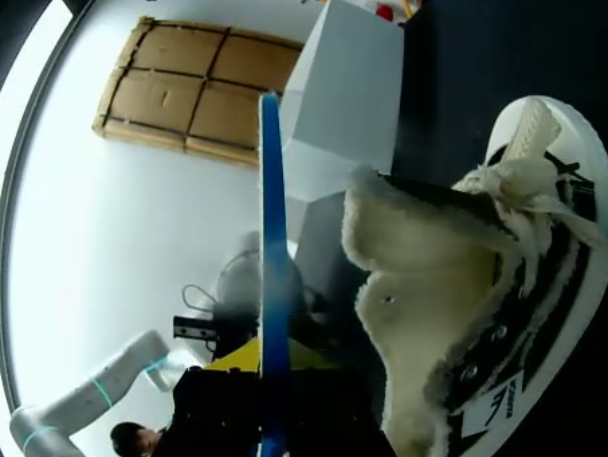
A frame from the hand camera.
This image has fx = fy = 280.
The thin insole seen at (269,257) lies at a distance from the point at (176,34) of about 1.80 metres.
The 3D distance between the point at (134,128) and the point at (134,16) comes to 0.99 metres.
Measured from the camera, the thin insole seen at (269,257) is 0.09 metres away.
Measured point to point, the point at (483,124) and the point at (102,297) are 1.76 metres apart.
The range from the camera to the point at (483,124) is 0.21 metres.
